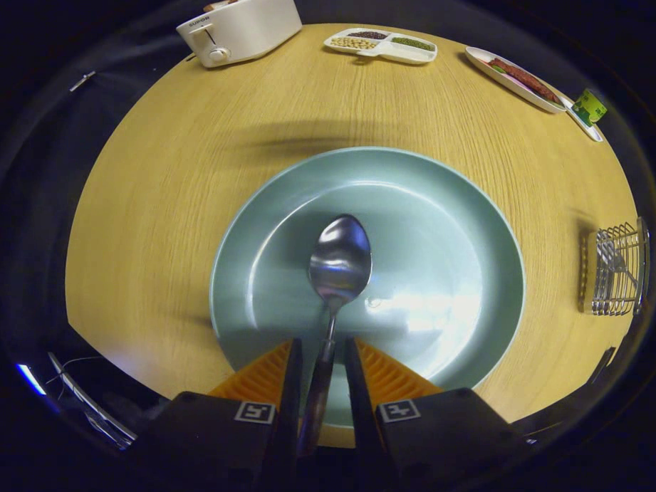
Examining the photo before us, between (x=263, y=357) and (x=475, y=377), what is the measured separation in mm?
136

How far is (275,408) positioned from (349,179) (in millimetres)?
147

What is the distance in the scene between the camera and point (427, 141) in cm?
16.4

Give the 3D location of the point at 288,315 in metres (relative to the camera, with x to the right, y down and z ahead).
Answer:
(-0.025, 0.050, 0.142)

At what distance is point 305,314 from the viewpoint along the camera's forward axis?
14.1cm

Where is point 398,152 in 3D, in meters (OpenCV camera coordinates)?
(0.043, -0.066, 0.128)

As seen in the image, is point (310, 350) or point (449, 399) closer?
point (449, 399)

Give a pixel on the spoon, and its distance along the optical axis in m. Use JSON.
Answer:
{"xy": [340, 263], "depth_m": 0.136}

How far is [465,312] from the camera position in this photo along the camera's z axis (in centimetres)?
13.1

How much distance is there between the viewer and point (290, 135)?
177 mm

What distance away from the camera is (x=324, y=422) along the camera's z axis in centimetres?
11.2

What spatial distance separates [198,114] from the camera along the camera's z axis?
20.2 centimetres

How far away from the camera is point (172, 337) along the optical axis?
0.155m

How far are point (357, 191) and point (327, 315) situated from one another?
9.3 cm

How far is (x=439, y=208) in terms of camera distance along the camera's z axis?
0.143m

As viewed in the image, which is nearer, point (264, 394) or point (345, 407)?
point (264, 394)

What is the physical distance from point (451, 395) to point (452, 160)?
18.2cm
